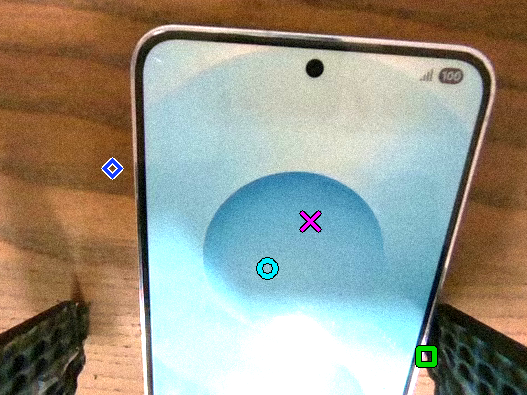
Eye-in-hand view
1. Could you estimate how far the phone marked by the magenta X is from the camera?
8 cm
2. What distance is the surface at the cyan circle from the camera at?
8 cm
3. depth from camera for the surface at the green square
10 cm
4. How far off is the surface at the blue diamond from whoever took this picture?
8 cm
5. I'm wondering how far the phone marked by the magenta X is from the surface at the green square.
5 cm
